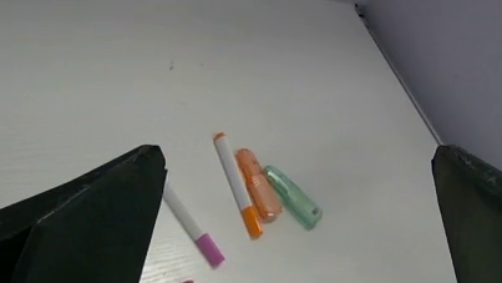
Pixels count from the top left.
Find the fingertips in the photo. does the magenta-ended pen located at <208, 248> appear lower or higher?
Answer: lower
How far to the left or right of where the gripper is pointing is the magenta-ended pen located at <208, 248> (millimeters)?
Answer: 93 millimeters to the left
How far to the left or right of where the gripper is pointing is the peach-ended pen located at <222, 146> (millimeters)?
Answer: 97 millimeters to the left
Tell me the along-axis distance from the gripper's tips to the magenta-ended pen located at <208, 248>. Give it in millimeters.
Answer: roughly 95 millimeters
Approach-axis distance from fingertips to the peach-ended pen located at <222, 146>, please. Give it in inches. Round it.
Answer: roughly 9 inches
